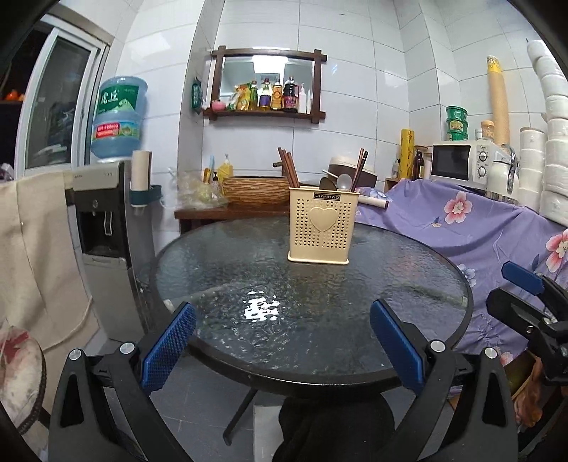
Find the microwave and give the pixel.
Answer:
(462, 162)
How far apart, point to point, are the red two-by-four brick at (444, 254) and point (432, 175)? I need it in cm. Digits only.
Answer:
not in the image
Where along the depth axis is point (271, 79), counting from the camera? I need it in cm. Digits only.
Answer:
112.9
Range to the basket at (256, 190)? I need it in cm. Digits only.
Answer:
97.1
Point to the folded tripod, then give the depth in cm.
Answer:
not in this picture
depth from camera for point (235, 234)
I need it in cm. Digits only.
Answer:
64.2
